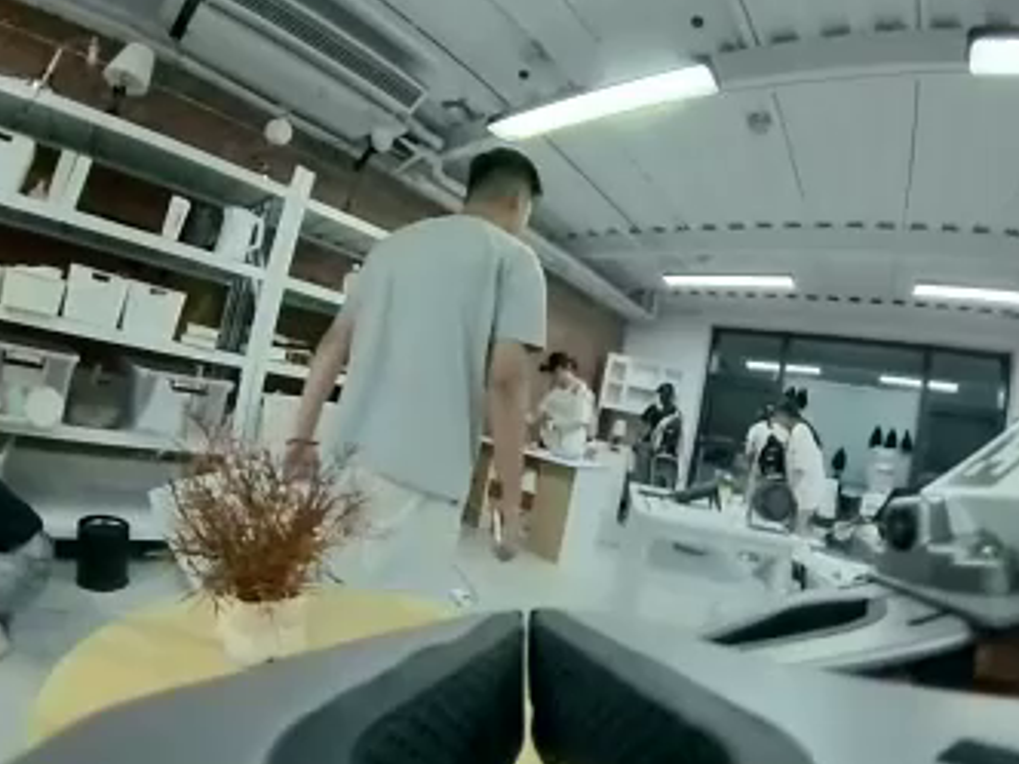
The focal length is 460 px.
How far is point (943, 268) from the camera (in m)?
3.164
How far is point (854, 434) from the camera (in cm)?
438.0
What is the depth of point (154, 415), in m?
1.674
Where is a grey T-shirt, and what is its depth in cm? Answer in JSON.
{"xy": [446, 286], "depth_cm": 91.8}
